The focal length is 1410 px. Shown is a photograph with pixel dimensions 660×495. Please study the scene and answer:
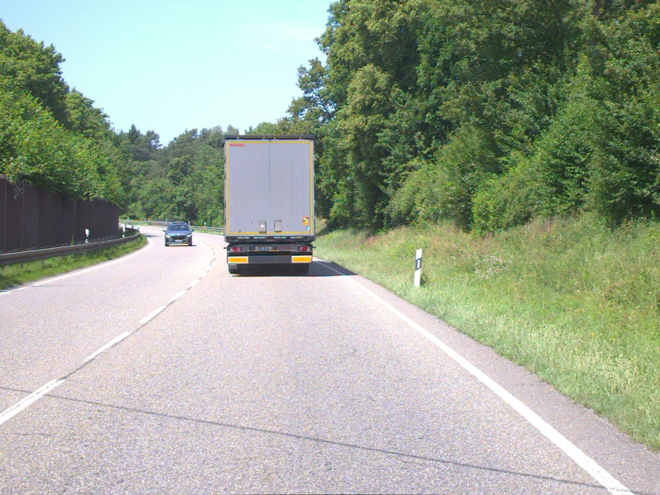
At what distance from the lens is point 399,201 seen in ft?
262

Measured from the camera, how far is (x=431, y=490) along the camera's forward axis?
8030 millimetres

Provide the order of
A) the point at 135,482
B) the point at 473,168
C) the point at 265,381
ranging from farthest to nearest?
the point at 473,168, the point at 265,381, the point at 135,482

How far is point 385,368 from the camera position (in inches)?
583

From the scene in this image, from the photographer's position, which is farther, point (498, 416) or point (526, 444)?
point (498, 416)

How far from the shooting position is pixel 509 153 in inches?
1942

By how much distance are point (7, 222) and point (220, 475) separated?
128 feet

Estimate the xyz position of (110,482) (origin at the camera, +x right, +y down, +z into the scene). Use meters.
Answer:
(-1.30, 1.38, 8.34)

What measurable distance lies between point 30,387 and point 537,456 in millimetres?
5623

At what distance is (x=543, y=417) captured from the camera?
436 inches

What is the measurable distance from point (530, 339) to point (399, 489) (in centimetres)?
881

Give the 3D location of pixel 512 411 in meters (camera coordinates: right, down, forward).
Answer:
(1.48, 1.32, 11.51)

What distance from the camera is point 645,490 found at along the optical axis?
8262mm

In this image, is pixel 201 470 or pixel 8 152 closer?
pixel 201 470

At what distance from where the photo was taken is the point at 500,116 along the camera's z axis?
1883 inches

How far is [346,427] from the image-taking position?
10.6 metres

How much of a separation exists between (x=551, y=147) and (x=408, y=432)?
30.8 meters

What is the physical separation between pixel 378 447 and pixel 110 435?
197cm

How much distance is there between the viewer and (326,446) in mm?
9708

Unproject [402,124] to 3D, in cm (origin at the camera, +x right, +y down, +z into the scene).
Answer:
(371, -626, 7229)

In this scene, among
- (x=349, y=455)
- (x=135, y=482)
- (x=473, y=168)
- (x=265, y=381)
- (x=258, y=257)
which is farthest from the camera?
(x=473, y=168)

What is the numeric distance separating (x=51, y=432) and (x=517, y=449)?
3.38m

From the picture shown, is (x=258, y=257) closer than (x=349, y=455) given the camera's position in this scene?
No
